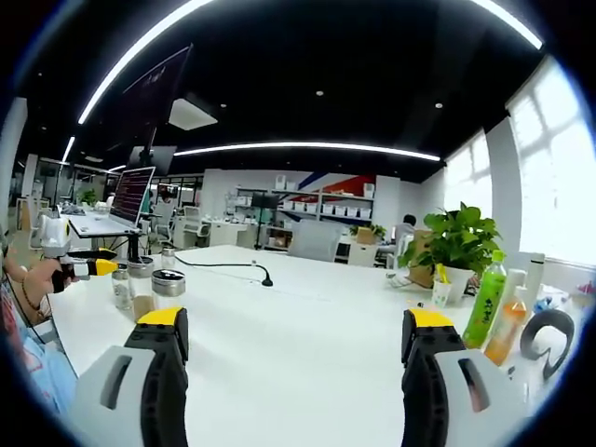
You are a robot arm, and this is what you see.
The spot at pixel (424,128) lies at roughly 8.4 feet from the camera.
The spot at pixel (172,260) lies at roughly 1.7 feet from the camera.
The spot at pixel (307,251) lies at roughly 5.5 feet from the camera.
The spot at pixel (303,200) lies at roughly 18.1 feet from the camera.
